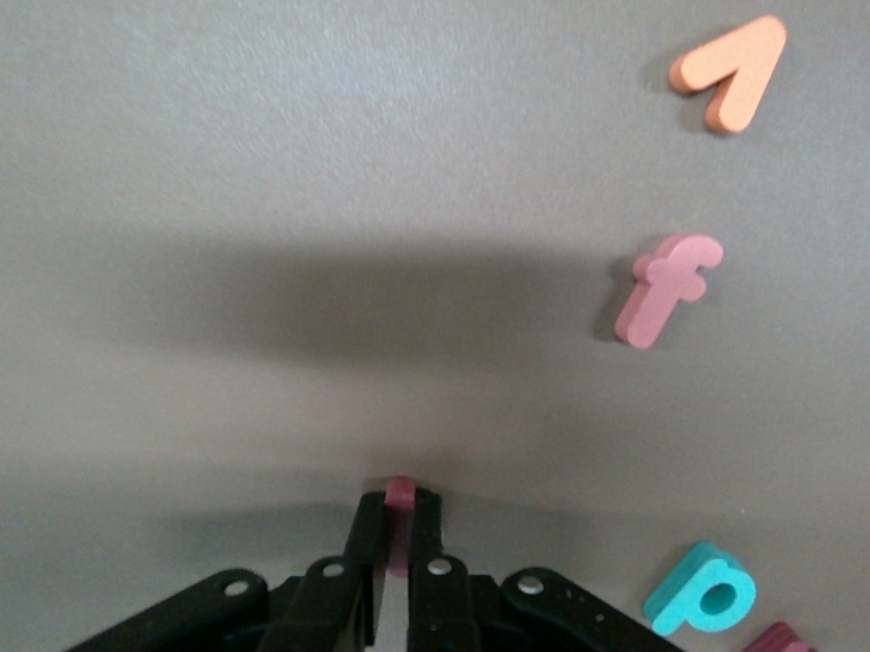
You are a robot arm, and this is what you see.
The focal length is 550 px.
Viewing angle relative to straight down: 16°
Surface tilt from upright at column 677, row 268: 88°
